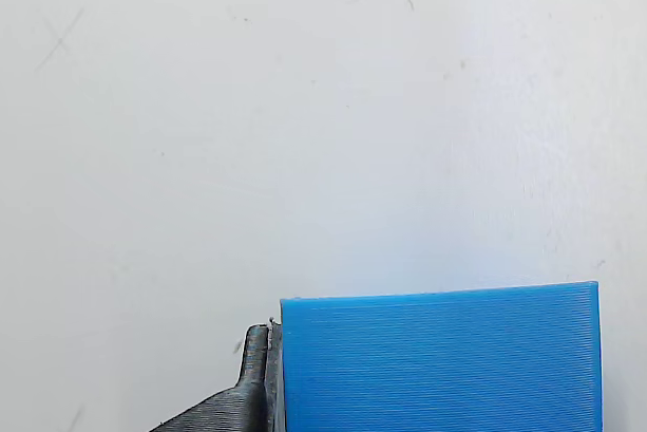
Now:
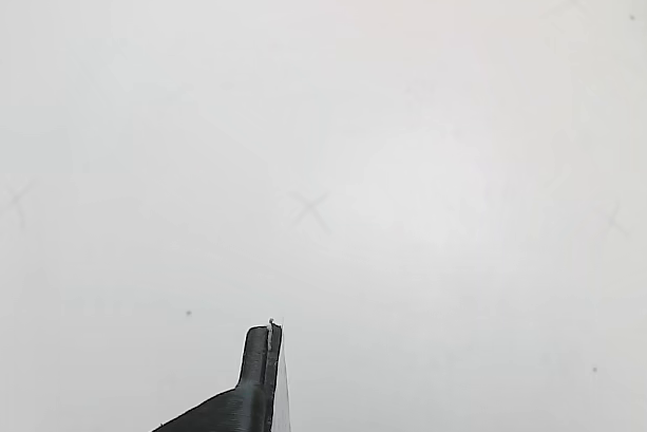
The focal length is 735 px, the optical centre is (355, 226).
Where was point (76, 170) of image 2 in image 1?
out of view
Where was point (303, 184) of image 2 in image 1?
out of view
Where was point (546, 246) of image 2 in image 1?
out of view
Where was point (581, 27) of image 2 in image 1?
out of view
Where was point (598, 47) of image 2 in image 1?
out of view
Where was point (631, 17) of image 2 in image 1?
out of view
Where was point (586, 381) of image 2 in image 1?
out of view
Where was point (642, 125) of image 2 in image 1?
out of view
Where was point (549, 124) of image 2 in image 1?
out of view
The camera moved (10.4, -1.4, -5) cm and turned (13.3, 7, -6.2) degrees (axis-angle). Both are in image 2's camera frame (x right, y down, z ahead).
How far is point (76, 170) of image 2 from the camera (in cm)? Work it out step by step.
Match in image 1: out of view, so can't triangulate
Depth by eye ≈ 23.3 cm
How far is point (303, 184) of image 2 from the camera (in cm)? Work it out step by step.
Match in image 1: out of view, so can't triangulate
Depth by eye ≈ 23.9 cm
